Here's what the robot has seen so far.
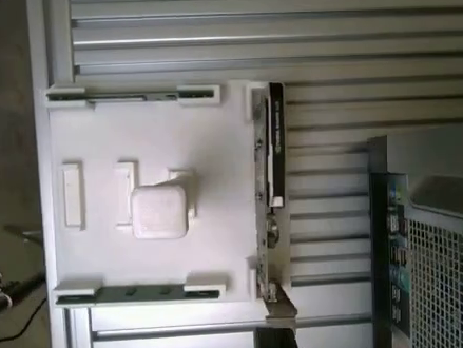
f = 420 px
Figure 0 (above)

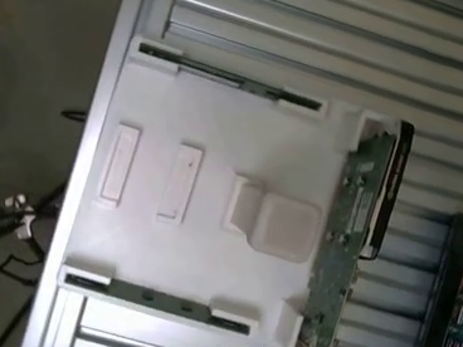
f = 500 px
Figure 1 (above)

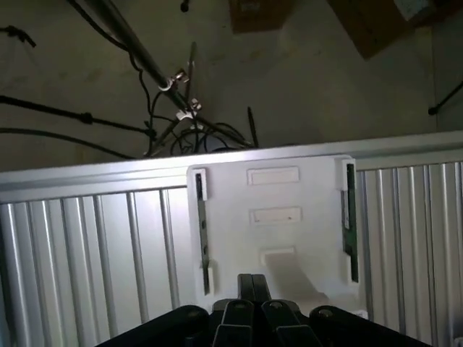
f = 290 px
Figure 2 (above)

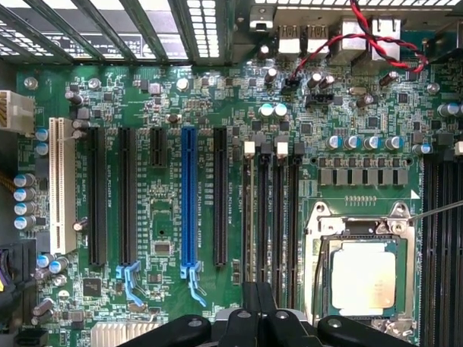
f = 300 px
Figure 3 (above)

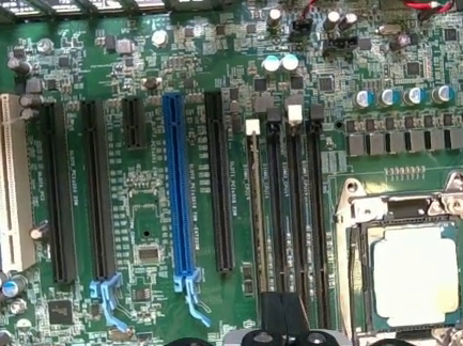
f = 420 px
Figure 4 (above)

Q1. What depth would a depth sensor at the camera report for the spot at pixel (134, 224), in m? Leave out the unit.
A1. 0.222

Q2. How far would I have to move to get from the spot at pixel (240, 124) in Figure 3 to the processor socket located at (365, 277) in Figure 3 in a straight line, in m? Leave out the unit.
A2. 0.133

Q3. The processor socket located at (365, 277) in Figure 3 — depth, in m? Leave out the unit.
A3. 0.197

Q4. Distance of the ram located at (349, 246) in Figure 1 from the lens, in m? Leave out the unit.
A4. 0.319

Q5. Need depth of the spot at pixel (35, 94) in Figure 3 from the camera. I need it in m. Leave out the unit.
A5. 0.200

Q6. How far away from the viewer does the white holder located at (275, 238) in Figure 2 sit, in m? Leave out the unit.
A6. 0.334

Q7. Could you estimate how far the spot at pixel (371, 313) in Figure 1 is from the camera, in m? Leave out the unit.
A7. 0.397

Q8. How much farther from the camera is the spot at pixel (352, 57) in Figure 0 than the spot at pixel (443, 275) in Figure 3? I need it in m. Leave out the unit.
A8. 0.171

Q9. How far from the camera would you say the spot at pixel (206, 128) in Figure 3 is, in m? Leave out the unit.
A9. 0.203

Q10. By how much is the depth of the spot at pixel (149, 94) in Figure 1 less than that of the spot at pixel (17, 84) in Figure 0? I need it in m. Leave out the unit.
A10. 0.854

